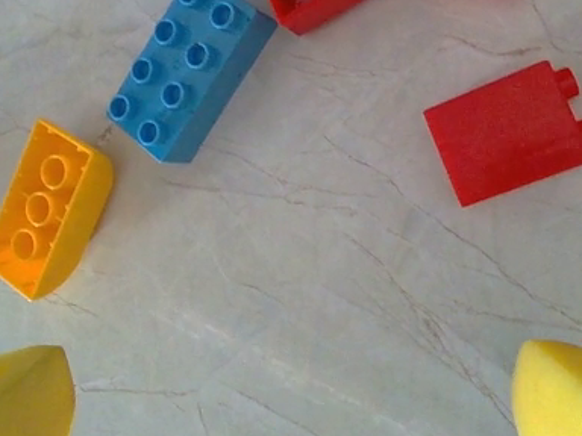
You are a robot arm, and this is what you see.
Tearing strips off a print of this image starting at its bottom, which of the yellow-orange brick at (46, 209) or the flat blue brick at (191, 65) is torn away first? the yellow-orange brick
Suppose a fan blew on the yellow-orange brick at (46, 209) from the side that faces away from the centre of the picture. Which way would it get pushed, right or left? right
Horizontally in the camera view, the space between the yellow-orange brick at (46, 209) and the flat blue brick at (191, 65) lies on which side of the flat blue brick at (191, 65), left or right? left
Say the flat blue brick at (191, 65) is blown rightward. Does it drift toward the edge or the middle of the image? the middle
